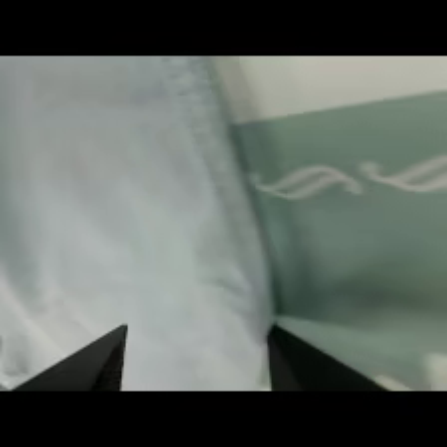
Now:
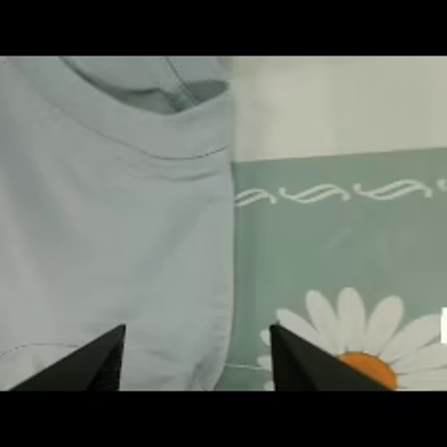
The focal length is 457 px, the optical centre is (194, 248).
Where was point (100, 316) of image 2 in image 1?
hidden
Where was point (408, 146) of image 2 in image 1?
out of view
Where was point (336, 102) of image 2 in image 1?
out of view
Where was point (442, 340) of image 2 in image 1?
out of view
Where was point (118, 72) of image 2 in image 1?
out of view
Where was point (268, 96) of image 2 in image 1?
out of view
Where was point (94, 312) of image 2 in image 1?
hidden
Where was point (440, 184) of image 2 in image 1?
out of view
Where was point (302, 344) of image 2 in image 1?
on the gripper
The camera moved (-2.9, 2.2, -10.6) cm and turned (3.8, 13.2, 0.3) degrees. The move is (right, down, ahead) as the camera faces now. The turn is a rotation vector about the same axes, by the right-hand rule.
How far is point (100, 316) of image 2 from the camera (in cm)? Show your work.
Same point in image 1: hidden, so can't triangulate
Depth ≈ 34.0 cm
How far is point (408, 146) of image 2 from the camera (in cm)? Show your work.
Same point in image 1: out of view, so can't triangulate
Depth ≈ 21.1 cm
